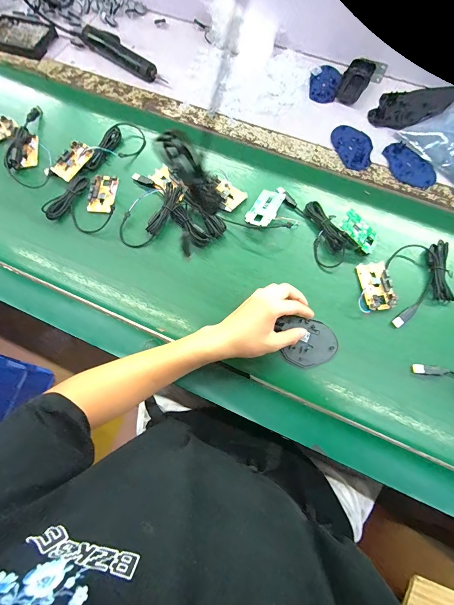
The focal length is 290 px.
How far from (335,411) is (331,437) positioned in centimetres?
3.6

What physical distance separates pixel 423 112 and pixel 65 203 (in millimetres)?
717

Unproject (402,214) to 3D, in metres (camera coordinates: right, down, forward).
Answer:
(0.318, -0.160, 0.526)

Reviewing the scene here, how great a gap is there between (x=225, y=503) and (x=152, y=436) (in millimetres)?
134

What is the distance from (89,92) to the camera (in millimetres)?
641

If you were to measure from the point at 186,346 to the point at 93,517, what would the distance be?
0.194m

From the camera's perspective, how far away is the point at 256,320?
0.381 meters

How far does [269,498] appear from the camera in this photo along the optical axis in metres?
0.361

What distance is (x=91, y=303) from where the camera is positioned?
0.484 metres

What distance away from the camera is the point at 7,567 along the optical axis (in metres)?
0.193

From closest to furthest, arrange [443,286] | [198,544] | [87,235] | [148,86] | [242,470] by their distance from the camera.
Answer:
1. [198,544]
2. [242,470]
3. [443,286]
4. [87,235]
5. [148,86]

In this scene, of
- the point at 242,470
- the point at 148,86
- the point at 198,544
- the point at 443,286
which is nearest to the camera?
the point at 198,544

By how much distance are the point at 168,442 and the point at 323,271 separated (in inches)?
13.89

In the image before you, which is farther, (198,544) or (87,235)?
(87,235)

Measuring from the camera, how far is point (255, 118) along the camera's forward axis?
0.601 meters

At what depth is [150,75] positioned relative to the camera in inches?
24.95

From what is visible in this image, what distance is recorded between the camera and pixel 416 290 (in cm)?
47.0

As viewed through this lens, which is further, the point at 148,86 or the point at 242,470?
the point at 148,86

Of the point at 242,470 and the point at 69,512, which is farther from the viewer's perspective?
the point at 242,470

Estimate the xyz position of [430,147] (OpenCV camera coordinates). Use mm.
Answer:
(388, -297, 555)

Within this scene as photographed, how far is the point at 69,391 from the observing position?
1.175ft

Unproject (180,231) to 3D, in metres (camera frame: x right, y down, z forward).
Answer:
(-0.081, -0.124, 0.504)

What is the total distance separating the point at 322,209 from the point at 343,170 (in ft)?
0.365
